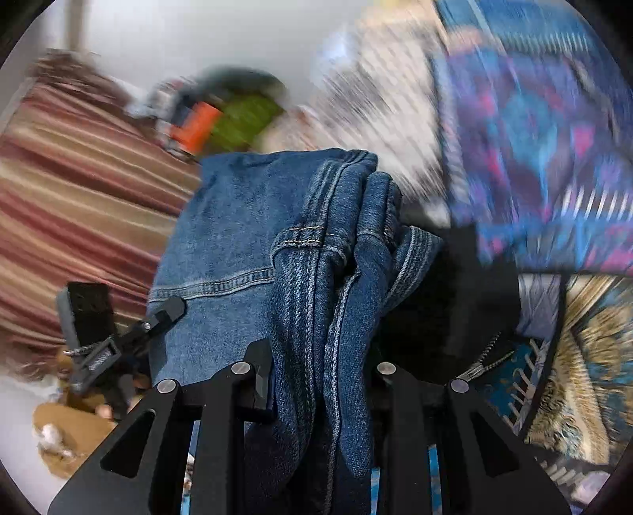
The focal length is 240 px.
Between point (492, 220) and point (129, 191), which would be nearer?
point (492, 220)

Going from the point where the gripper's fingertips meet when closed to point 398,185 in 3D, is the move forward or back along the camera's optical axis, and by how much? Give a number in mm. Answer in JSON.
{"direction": "forward", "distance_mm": 54}

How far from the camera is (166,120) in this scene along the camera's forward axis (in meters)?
1.065

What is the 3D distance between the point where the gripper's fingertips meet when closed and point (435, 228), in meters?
0.110

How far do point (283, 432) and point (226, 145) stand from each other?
1.360 m

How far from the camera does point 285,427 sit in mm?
71

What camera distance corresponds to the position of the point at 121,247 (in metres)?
1.094

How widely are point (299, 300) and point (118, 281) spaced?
142.1 cm

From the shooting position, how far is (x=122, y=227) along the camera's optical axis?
3.646 feet

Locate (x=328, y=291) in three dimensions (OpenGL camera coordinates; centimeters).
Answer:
(0.8, -1.1, -9.6)

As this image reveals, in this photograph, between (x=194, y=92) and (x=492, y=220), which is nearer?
(x=492, y=220)

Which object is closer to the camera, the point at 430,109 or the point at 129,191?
the point at 430,109

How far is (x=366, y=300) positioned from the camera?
0.308ft

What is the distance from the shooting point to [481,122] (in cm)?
12.1

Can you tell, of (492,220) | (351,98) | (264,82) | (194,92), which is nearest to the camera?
(492,220)

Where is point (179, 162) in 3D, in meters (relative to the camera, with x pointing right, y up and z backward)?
(-0.803, 0.619, -1.280)

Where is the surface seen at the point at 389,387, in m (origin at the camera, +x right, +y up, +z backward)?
(0.027, -0.042, -0.072)

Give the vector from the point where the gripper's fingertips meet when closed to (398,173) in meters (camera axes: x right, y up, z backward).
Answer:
(0.072, 0.109, -0.052)

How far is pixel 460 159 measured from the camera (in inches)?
5.52

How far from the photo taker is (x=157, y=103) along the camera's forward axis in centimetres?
111.2

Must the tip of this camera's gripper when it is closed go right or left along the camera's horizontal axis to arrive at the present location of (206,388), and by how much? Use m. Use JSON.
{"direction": "left", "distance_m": 0.035}

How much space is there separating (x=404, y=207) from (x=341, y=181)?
0.084 metres

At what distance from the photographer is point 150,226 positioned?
4.012 feet

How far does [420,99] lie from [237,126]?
44.95 inches

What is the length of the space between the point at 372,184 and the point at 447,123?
0.099 m

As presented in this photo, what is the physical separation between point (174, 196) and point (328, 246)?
1.501m

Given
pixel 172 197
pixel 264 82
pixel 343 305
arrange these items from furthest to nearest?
pixel 172 197
pixel 264 82
pixel 343 305
